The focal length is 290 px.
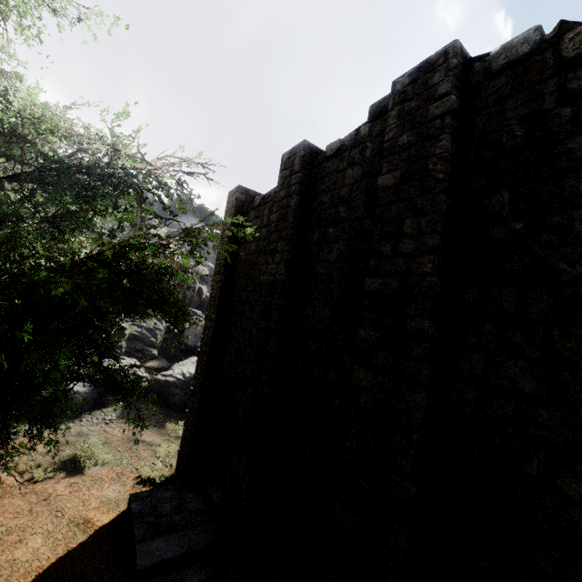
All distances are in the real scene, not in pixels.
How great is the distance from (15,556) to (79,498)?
2.36 metres

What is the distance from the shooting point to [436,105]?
4.85 m

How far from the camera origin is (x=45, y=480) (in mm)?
10484

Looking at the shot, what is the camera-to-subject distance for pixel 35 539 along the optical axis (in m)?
8.29

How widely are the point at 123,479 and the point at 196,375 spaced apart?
4.71m

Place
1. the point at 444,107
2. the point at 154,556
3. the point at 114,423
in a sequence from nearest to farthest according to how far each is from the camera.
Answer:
the point at 444,107 < the point at 154,556 < the point at 114,423

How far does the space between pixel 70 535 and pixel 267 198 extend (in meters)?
12.3

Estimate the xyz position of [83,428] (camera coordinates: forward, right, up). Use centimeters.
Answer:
(1422, -1015, -673)

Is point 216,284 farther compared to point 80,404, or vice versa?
point 80,404

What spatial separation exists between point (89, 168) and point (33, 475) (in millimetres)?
12811

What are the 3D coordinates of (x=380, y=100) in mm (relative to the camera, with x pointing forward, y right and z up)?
(6531, 2010, 4276)

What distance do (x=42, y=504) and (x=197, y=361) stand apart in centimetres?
647

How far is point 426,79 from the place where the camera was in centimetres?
514

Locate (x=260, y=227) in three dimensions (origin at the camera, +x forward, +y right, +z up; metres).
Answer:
(10.80, -1.13, 2.34)

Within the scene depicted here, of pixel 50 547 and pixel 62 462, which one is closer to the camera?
pixel 50 547

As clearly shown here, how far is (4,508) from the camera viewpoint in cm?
902

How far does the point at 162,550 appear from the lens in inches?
319

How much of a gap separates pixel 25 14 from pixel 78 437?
15.6 meters

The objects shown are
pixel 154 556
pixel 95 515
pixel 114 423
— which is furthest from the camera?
pixel 114 423

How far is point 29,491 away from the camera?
9.88 meters

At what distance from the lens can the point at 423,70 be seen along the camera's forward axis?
5246mm

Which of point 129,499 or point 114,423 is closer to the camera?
point 129,499

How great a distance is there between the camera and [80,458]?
1156 centimetres
